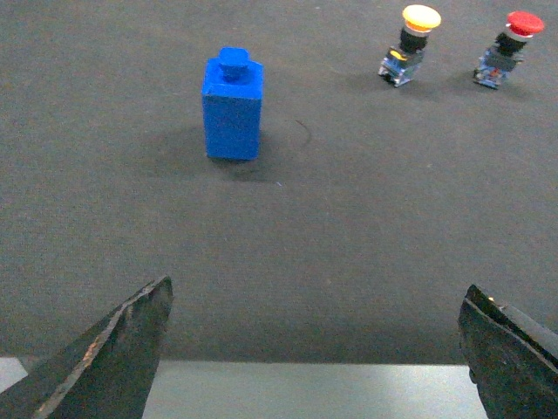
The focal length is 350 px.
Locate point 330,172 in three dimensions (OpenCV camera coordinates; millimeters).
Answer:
(41, -44, 335)

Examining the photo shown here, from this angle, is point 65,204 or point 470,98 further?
point 470,98

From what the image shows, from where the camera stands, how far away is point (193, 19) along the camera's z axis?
1.532 feet

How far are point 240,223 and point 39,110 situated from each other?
0.24m

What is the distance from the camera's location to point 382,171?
34.3cm

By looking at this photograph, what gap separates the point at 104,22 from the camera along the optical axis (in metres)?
0.44

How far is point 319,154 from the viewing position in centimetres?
34.7

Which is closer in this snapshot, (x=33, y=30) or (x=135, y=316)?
(x=135, y=316)

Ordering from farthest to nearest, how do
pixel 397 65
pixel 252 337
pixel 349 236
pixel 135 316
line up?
pixel 397 65, pixel 349 236, pixel 252 337, pixel 135 316

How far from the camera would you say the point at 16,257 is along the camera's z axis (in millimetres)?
256

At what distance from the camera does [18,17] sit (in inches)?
16.87

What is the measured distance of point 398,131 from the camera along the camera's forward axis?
14.91 inches

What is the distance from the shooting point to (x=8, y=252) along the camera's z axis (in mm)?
257

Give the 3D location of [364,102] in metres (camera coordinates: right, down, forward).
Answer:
(0.088, -0.132, 0.400)

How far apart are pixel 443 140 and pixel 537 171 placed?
0.10m

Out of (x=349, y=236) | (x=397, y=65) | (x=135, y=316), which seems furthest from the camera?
(x=397, y=65)

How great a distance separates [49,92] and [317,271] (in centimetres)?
32.9

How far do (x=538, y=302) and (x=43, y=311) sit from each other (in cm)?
36.9

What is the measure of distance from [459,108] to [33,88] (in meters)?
0.47

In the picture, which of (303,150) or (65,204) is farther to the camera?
(303,150)

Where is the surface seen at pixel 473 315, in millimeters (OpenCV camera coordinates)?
(49, 26, 92)

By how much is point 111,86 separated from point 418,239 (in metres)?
0.35

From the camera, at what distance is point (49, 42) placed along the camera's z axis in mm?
407
